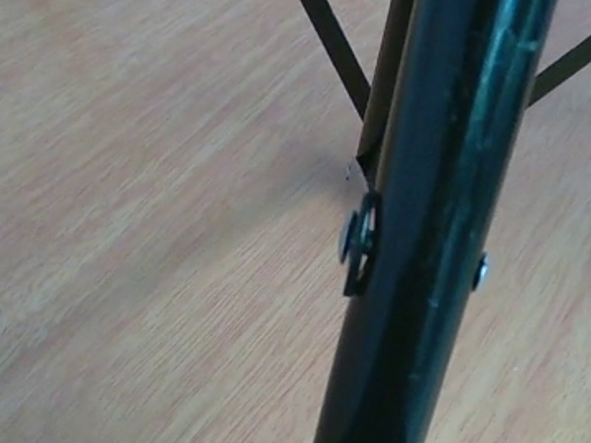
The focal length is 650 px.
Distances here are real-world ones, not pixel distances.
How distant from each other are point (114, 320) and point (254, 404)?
0.173 ft

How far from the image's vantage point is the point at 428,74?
63 mm

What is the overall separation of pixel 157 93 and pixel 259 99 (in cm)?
4.1

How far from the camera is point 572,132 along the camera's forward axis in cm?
27.6

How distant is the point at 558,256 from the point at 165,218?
14.5 centimetres

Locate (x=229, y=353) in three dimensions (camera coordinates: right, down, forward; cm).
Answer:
(-2.1, 4.2, 20.3)

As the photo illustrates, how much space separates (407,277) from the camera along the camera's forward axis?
0.068 metres

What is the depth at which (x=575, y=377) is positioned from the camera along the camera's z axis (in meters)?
0.206

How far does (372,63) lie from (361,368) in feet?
0.778

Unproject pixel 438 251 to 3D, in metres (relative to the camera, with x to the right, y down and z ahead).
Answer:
(0.015, 0.003, 0.067)

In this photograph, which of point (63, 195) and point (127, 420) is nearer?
point (127, 420)

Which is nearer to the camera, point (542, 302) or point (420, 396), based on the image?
point (420, 396)

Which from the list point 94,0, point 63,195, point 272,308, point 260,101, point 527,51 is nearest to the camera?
point 527,51

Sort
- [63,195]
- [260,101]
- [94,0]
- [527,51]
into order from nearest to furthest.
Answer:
[527,51]
[63,195]
[260,101]
[94,0]

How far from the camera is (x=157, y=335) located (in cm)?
20.5

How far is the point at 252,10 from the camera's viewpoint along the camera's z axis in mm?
306

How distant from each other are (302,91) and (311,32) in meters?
0.040

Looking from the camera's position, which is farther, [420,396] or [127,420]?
[127,420]

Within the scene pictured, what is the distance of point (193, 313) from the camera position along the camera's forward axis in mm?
210

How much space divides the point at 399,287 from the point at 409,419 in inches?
0.65

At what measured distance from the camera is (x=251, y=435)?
187 mm

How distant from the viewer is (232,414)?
0.191 metres

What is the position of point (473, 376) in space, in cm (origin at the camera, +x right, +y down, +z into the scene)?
(5.8, 5.0, 20.4)
